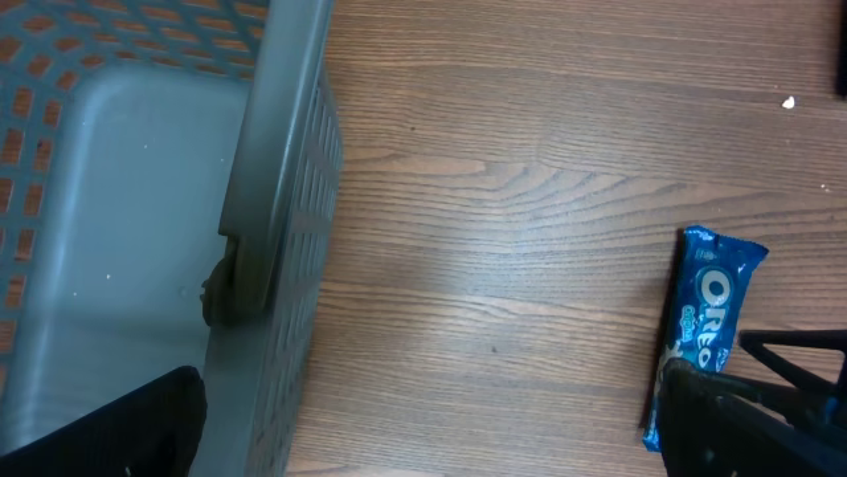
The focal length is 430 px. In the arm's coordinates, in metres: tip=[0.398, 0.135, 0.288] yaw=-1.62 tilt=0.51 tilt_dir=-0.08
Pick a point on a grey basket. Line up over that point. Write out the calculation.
Grey basket: pixel (168, 121)
Going straight down, the gripper lands at: (418, 293)
Gap right in the picture ≈ -0.229 m
Gap up in the picture ≈ 0.153 m
Picture right, in the arm's axes = (cos(yaw), sin(yaw)) = (cos(-1.62), sin(-1.62)) = (-0.049, -0.999)
Picture up, in the arm's axes = (-sin(yaw), cos(yaw)) = (0.999, -0.049)
Move = gap right * picture right + gap up * picture up = -0.229 * (-0.049, -0.999) + 0.153 * (0.999, -0.049) = (0.164, 0.221) m
Goal = tip + move = (0.398, 0.135) + (0.164, 0.221) = (0.562, 0.356) m
Distance to move = sqrt(0.164^2 + 0.221^2) = 0.275 m
Lined up before the move (within 0.02 m)? 0.275 >= 0.02, so no
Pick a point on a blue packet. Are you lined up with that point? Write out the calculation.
Blue packet: pixel (721, 259)
Going straight down, the gripper lands at: (418, 293)
Gap right in the picture ≈ 0.264 m
Gap up in the picture ≈ 0.034 m
Picture right, in the arm's axes = (cos(yaw), sin(yaw)) = (cos(-1.62), sin(-1.62)) = (-0.049, -0.999)
Picture up, in the arm's axes = (-sin(yaw), cos(yaw)) = (0.999, -0.049)
Move = gap right * picture right + gap up * picture up = 0.264 * (-0.049, -0.999) + 0.034 * (0.999, -0.049) = (0.021, -0.265) m
Goal = tip + move = (0.398, 0.135) + (0.021, -0.265) = (0.419, -0.130) m
Distance to move = sqrt(0.021^2 + (-0.265)^2) = 0.266 m
Lined up (within 0.02 m)? 0.266 >= 0.02, so no
